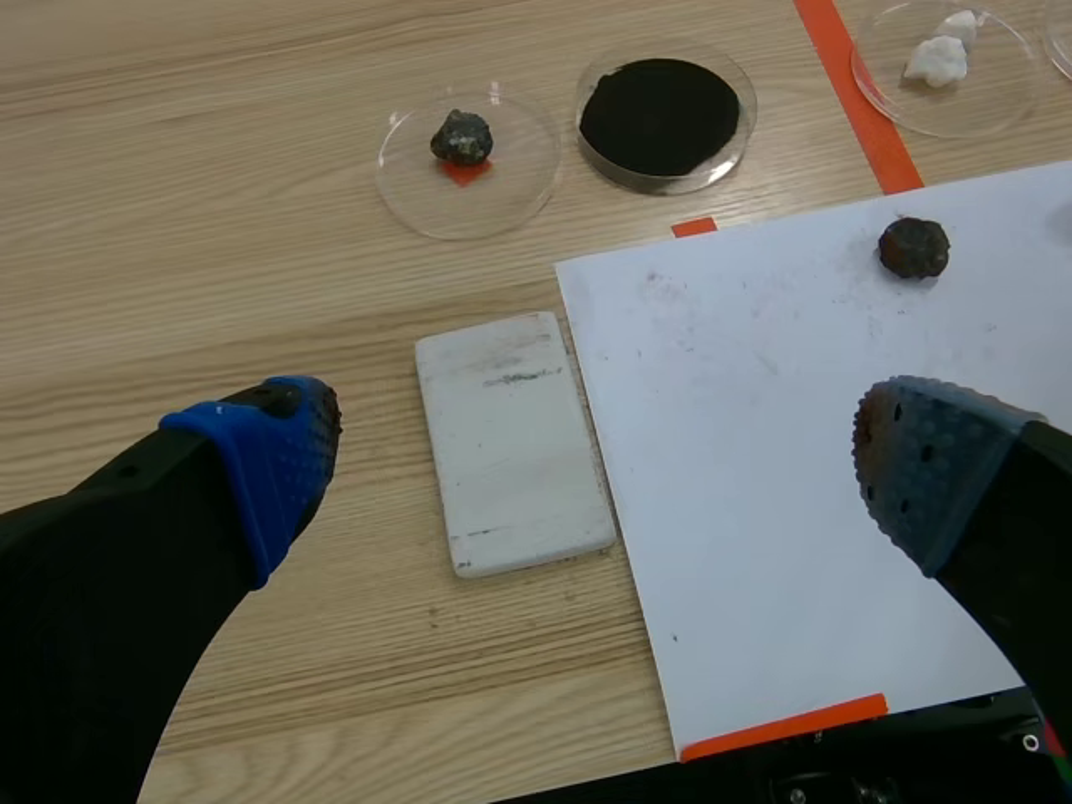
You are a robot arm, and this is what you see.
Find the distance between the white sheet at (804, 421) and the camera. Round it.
It's roughly 11in from the lens.
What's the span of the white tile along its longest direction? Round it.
4in, roughly.
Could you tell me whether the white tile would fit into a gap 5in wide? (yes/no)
yes
